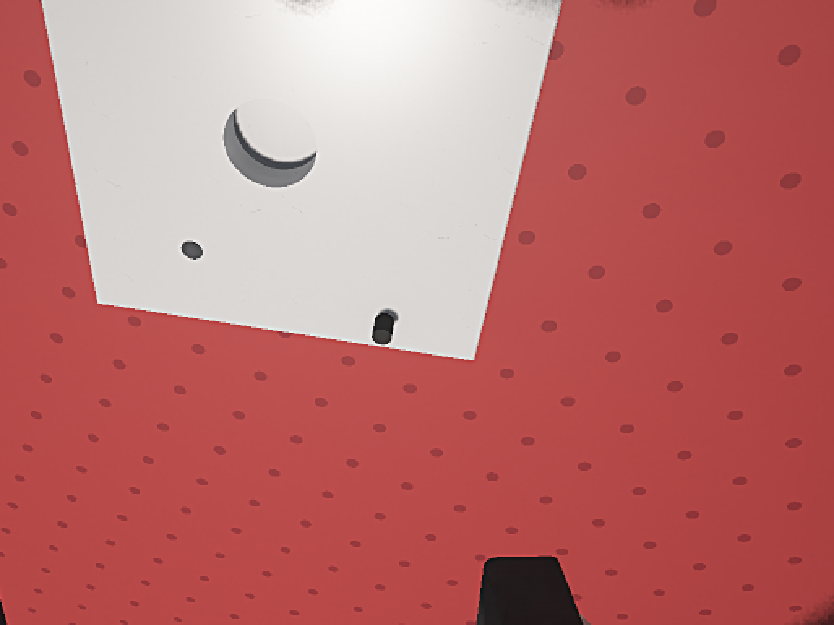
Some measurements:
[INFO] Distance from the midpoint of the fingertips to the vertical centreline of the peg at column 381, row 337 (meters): 0.068
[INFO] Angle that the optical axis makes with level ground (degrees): 51
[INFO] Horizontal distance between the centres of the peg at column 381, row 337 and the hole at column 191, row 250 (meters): 0.070
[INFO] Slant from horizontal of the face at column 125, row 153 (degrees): 0
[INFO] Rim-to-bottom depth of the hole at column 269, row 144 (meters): 0.012
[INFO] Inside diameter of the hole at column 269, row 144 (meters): 0.029
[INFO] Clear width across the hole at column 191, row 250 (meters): 0.007
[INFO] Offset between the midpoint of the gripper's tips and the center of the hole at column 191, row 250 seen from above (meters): 0.076
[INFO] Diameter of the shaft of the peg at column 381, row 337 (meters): 0.007
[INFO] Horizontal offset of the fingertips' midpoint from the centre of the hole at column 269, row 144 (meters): 0.031
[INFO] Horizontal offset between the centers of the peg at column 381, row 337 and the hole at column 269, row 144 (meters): 0.073
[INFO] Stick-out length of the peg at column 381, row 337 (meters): 0.009
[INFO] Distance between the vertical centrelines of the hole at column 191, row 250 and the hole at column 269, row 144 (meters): 0.050
